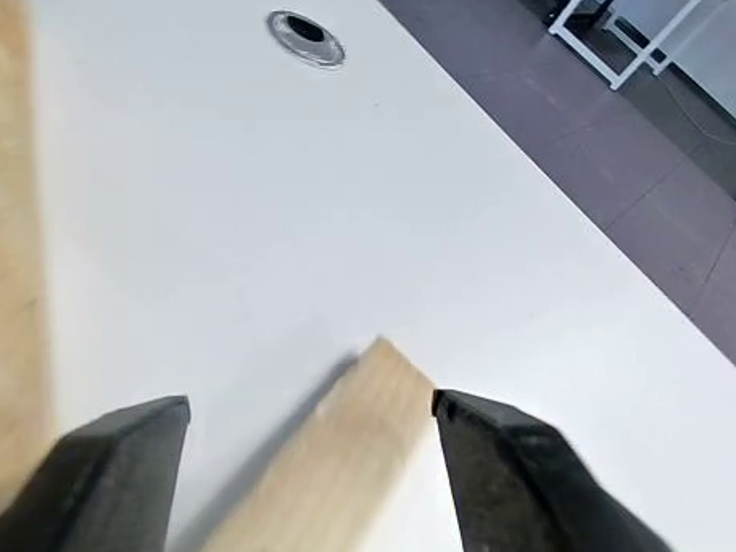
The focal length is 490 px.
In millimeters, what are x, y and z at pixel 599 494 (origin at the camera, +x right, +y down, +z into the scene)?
(29, 28, 61)

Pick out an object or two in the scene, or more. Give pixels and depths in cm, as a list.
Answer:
- round grommet [305, 36]: 36.0 cm

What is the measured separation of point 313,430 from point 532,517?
0.317 ft

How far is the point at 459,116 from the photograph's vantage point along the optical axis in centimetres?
38.2

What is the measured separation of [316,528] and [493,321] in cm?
17.2

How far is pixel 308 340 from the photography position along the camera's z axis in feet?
0.68

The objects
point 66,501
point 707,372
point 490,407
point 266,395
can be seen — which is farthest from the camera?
point 707,372

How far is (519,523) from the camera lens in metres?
0.06

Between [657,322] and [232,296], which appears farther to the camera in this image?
[657,322]

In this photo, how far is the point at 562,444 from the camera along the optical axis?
2.75 inches

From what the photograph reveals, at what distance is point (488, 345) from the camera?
0.849 ft

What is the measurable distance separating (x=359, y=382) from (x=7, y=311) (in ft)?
0.36

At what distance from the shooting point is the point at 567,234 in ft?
1.16

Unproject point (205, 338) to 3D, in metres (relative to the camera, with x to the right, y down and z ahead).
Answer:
(-0.064, 0.024, 0.186)

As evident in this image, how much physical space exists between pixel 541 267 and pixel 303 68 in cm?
19.9

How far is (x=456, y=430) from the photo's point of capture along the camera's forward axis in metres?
0.09

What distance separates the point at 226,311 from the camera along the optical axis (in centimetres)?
19.8

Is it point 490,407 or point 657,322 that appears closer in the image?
point 490,407
